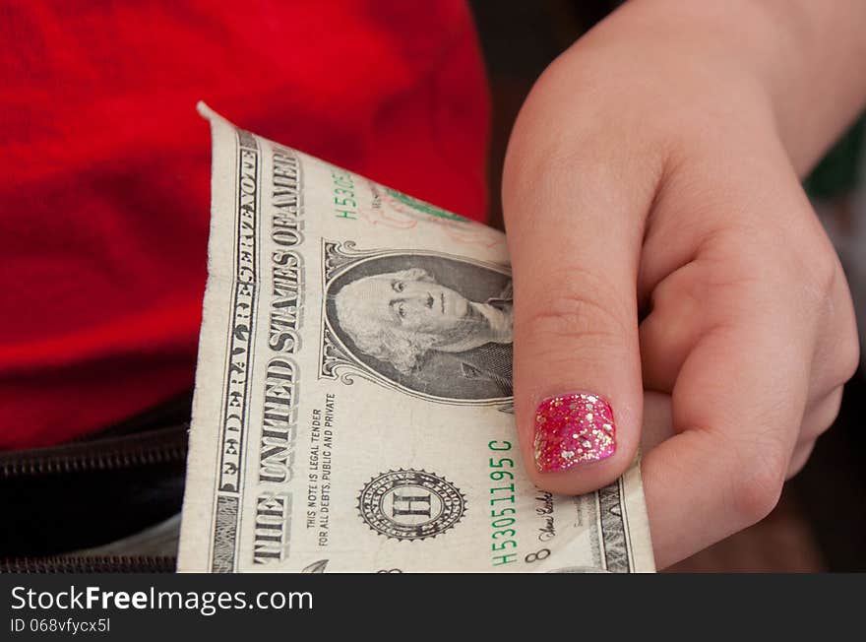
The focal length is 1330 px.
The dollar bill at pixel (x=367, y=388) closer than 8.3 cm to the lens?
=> nope
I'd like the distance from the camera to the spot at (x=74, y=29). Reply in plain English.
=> I'd estimate 20 cm.
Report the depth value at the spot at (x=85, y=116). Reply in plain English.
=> Looks like 20 cm.
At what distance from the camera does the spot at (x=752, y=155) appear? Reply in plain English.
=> Depth: 20 cm.
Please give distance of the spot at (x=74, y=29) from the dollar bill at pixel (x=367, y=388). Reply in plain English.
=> roughly 7 cm
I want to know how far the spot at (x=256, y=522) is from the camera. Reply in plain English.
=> Estimated at 18 cm.
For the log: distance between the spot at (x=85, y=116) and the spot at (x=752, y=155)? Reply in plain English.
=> Somewhere around 10 cm.
